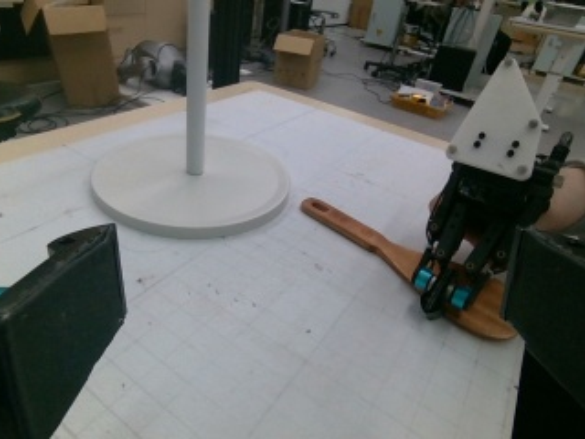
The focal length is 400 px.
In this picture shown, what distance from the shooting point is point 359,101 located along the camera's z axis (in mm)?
2991

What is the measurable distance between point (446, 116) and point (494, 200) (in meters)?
2.97

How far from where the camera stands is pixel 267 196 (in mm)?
409

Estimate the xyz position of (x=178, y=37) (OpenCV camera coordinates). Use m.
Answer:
(-0.884, -1.405, 3.012)

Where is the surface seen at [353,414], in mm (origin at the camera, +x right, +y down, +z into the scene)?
(36, 116, 237)

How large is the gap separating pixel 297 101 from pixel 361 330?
0.53m

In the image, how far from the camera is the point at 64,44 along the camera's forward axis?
77.10 inches

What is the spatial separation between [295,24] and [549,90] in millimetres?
2152

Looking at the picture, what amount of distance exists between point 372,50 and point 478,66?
1421 mm

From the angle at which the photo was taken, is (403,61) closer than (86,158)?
No

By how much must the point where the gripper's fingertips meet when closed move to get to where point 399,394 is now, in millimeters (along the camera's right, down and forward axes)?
(63, 103, 139)

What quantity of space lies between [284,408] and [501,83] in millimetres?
249

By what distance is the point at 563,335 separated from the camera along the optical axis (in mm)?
76

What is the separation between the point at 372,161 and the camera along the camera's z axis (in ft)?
1.81

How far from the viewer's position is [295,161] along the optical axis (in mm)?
516

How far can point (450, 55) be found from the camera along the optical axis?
325.7 centimetres

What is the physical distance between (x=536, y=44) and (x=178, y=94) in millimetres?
3383

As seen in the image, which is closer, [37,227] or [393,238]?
[37,227]

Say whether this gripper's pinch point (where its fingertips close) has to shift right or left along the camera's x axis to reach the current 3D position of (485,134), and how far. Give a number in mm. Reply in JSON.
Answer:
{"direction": "right", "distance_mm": 120}

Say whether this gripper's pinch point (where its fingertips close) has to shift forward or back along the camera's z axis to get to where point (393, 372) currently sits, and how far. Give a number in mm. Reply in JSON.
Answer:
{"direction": "forward", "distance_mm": 153}

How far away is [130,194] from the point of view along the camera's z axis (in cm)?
37.2

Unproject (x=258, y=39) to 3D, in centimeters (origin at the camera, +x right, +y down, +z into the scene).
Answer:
(-30.6, -161.2, 353.0)

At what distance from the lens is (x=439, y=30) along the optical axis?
12.002 ft

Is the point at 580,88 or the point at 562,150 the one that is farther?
the point at 580,88

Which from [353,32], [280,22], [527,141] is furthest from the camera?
[353,32]

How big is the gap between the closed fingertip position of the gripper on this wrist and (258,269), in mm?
221

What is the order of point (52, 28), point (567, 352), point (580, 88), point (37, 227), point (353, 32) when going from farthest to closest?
1. point (353, 32)
2. point (580, 88)
3. point (52, 28)
4. point (37, 227)
5. point (567, 352)
